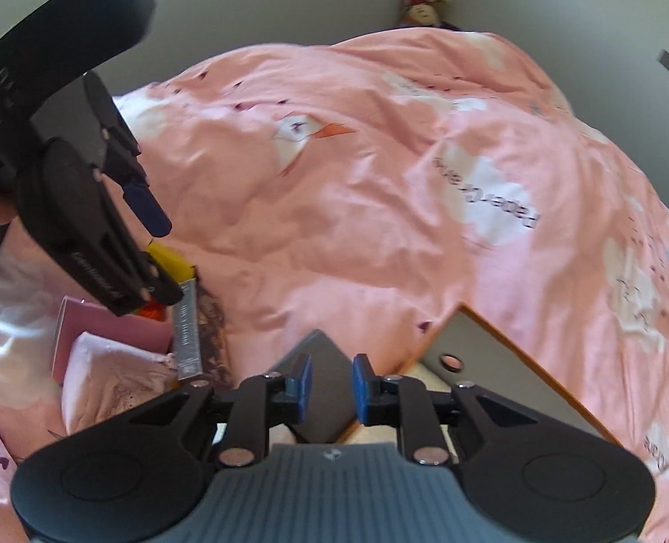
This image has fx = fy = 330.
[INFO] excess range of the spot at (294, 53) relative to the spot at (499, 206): 8.1 cm
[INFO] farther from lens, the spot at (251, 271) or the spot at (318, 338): the spot at (251, 271)
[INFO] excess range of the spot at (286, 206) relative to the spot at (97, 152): 23.0 cm
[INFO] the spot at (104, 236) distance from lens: 12.2 cm
